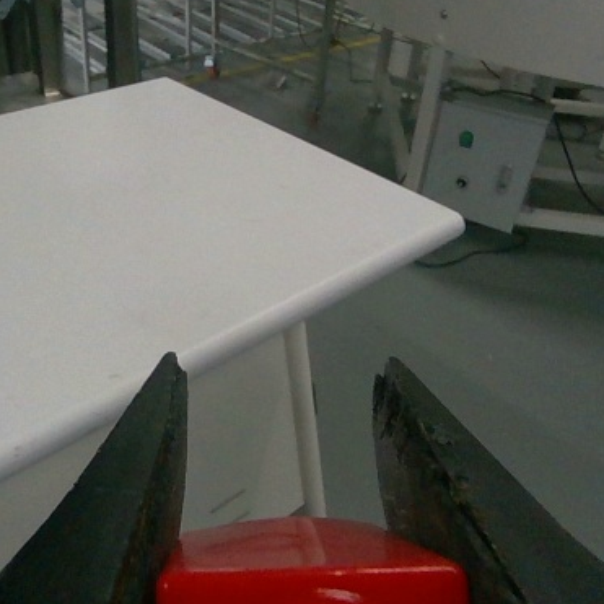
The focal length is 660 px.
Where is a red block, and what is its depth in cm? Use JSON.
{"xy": [313, 577], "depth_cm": 6.5}
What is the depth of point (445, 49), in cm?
157.8
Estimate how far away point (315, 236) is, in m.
0.572
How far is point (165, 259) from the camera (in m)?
0.543
